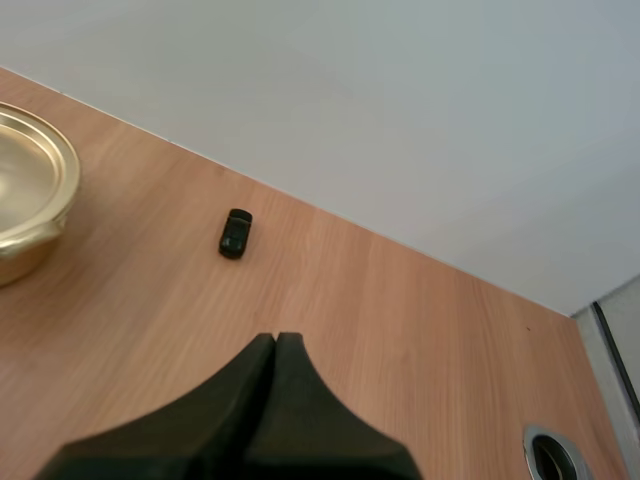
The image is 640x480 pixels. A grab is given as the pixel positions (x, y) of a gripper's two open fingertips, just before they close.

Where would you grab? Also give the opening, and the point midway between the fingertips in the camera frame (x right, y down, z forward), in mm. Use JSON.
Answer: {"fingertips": [[213, 231], [256, 243]], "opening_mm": 48, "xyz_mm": [-95, -7, 424]}

